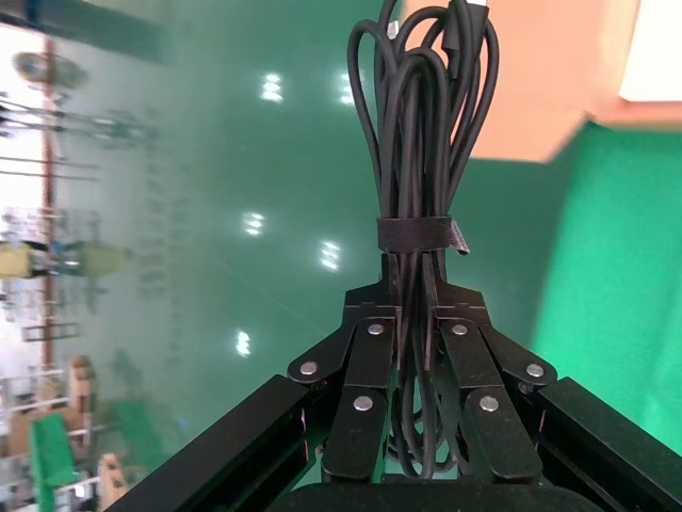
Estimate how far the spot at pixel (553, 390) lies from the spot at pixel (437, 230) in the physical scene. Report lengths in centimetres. 6 centimetres
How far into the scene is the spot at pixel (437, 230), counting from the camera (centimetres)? 14 centimetres
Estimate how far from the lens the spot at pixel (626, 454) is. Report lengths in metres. 0.08 metres
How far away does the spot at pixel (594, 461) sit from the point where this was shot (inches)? 3 inches
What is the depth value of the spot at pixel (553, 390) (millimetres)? 98 millimetres
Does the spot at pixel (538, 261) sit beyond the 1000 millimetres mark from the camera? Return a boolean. False
